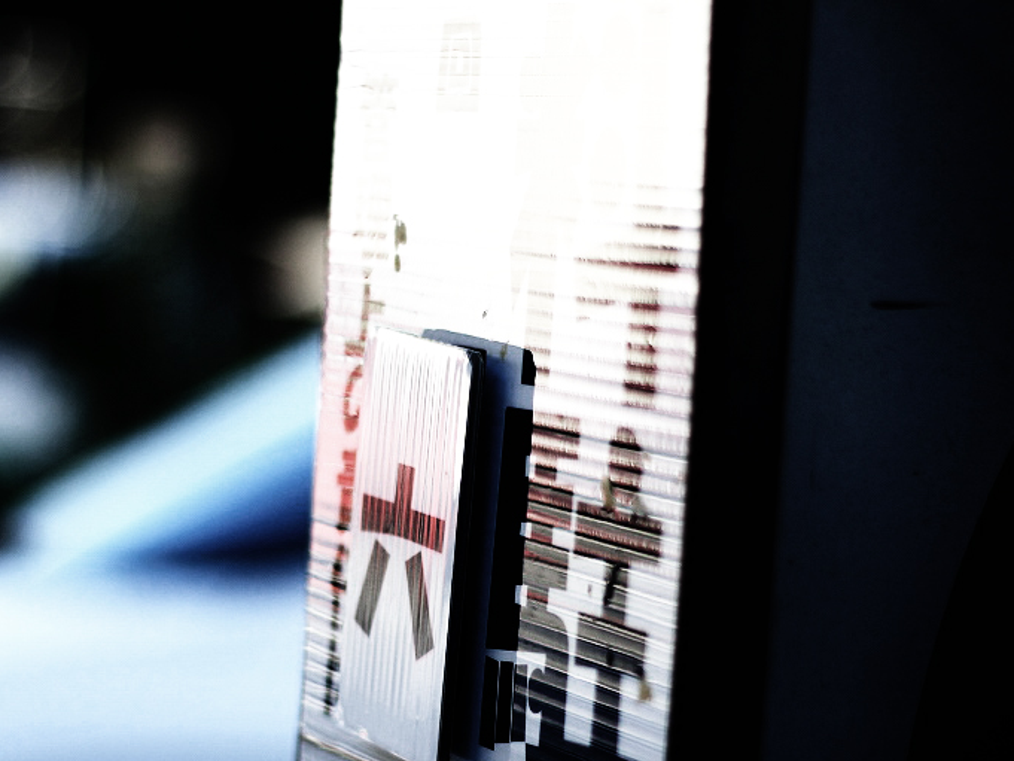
camera depth of the small white plaque ... 696 millimeters
sensor-to-surface at (713, 635) distance ... 601 millimeters
lens-to-surface at (542, 425) distance ... 649 millimeters
depth of the surface at (995, 742) ... 654 millimeters
sensor-to-surface at (937, 134) distance ... 620 millimeters
the small white plaque at pixel (405, 544) / the surface at (995, 742) distance ... 168 millimeters
